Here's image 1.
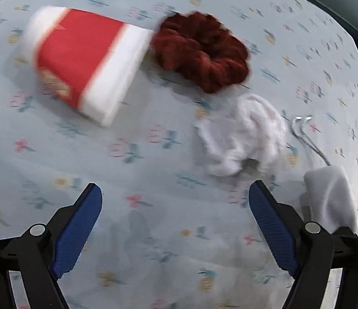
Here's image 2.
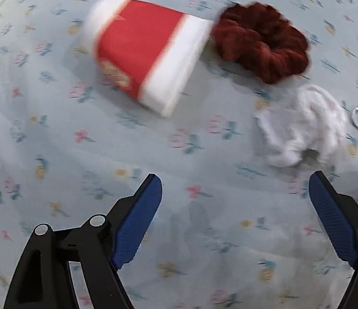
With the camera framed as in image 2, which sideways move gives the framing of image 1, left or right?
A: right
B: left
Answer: A
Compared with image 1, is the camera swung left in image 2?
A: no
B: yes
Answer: B
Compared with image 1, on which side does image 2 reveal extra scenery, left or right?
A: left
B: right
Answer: A
